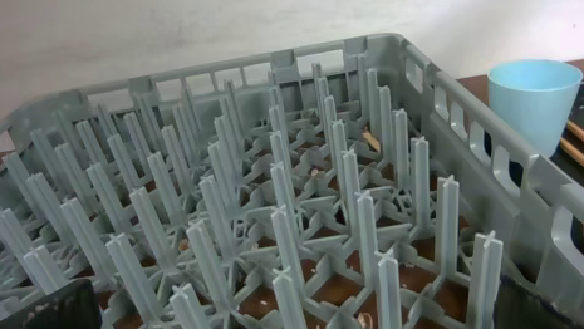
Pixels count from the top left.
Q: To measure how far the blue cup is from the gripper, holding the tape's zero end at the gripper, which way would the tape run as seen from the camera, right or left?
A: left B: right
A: B: right
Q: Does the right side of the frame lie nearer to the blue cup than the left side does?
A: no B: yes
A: B: yes
